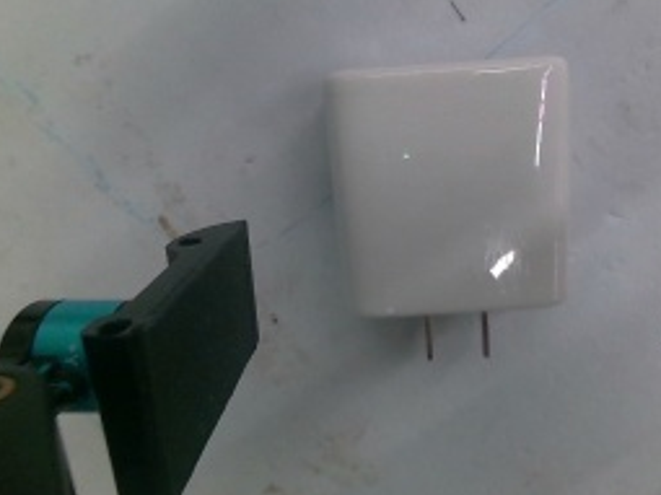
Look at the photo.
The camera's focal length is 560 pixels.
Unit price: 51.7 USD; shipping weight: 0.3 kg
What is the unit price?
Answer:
51.7 USD
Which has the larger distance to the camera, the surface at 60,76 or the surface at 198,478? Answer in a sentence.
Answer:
The surface at 198,478 is the farther one.
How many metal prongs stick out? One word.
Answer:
Two
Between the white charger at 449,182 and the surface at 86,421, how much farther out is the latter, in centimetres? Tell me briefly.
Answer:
Looks like 4.2 centimeters.
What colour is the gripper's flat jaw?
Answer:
The gripper's flat jaw is black.
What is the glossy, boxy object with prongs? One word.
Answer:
Charger
